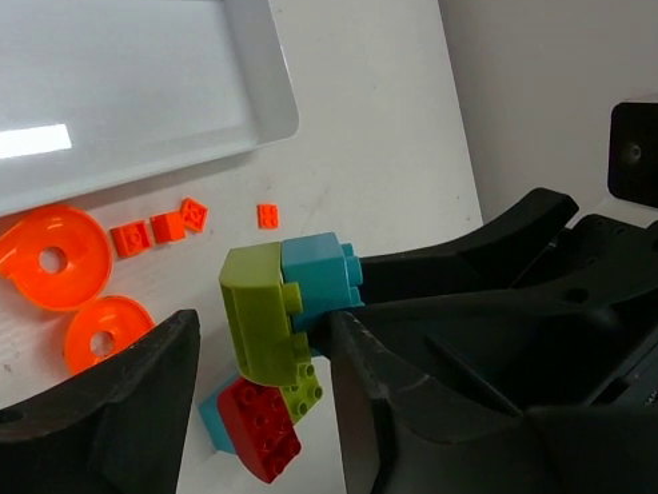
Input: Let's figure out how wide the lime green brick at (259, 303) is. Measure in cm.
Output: 2.2 centimetres
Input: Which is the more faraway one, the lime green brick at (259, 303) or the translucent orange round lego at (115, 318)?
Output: the translucent orange round lego
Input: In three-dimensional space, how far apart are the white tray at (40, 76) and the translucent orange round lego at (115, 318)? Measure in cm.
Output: 12.1 centimetres
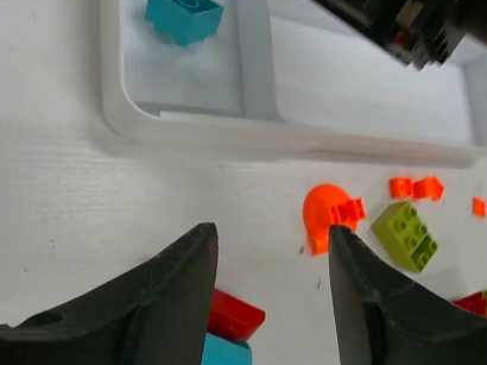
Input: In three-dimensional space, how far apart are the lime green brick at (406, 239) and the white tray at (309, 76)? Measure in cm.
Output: 14.1 centimetres
